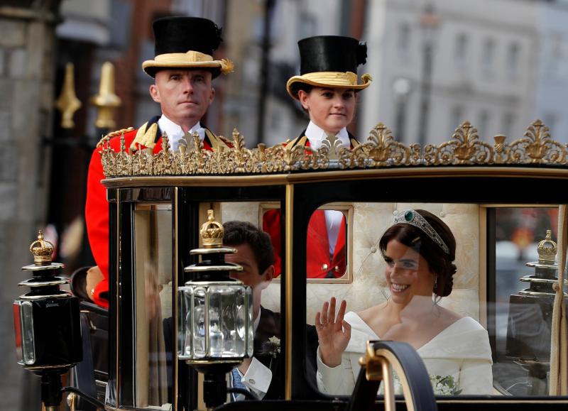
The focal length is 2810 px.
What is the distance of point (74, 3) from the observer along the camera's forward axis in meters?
36.4

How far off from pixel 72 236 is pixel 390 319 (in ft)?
44.8

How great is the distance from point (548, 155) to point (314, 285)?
3.30 ft

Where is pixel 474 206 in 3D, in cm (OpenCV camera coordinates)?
(71, 0, 1041)

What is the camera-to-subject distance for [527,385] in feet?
34.3

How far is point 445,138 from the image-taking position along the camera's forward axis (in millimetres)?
79187

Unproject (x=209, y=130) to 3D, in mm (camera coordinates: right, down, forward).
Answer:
(-355, -357, 13437)

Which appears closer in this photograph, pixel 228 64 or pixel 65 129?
pixel 228 64

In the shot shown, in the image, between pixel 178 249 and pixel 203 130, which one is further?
pixel 203 130

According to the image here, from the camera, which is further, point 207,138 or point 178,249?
point 207,138

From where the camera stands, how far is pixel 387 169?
399 inches

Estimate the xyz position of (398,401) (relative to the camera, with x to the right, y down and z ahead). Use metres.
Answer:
(0.41, 0.70, 10.04)

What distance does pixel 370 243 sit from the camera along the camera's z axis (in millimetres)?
10320

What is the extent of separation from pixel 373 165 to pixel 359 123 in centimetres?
5982

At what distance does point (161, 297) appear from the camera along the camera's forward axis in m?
11.1

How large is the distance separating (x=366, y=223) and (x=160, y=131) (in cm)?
315

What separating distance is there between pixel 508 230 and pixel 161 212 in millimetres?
1375

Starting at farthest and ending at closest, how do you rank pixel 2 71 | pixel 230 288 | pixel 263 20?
pixel 263 20
pixel 2 71
pixel 230 288

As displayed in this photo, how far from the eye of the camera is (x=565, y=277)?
424 inches

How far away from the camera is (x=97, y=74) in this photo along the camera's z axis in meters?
40.4

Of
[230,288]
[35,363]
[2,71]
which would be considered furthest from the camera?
[2,71]

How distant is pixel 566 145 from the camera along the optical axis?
10.1 meters

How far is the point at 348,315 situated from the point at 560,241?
905mm
